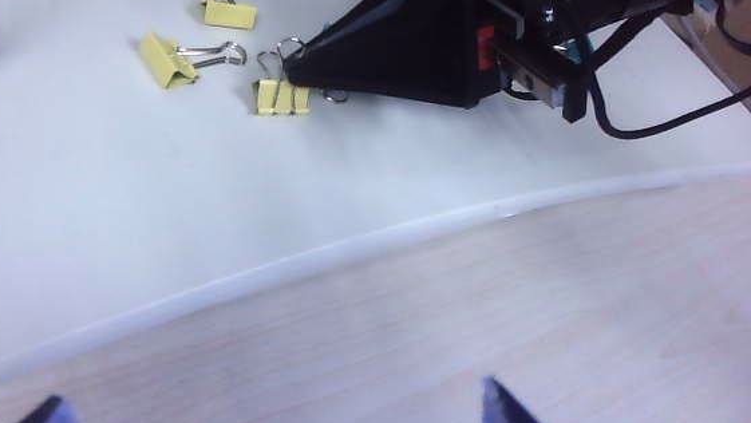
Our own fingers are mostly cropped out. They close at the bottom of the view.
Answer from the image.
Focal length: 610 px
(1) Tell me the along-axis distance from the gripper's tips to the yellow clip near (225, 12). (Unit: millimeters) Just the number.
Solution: 237
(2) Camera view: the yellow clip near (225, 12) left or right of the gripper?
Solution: left
